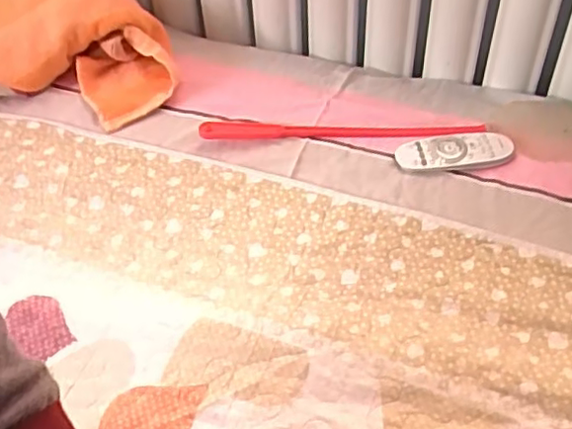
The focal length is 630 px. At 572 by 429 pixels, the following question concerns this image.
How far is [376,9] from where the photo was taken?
36.49 inches

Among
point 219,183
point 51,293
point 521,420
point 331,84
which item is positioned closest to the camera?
point 521,420

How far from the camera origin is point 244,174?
0.714 metres

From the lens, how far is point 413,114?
76.4cm

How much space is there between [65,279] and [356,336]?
0.307 metres

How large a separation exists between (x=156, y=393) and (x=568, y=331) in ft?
1.257

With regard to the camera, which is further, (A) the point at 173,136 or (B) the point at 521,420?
(A) the point at 173,136

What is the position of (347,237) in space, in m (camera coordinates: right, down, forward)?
(0.064, 0.024, 0.654)

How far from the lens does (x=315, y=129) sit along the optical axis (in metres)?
0.744

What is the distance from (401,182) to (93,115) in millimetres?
400

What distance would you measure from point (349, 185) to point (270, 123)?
5.48 inches

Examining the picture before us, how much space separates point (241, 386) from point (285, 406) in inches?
1.73

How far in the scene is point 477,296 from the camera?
1.980ft

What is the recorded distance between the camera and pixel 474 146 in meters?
0.706

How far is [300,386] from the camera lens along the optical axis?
559 mm

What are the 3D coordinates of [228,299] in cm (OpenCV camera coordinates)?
(-5.6, 8.3, 61.8)

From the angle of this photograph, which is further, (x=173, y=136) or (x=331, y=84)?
(x=331, y=84)

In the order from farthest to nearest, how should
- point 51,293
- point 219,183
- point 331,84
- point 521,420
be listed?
point 331,84 → point 219,183 → point 51,293 → point 521,420

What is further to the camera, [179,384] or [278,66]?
[278,66]

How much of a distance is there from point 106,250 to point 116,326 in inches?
3.78

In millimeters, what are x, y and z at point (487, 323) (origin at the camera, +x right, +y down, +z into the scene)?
(191, 103, 587)

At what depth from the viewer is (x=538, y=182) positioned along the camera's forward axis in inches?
26.90

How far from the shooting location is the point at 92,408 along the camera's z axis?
0.564 m
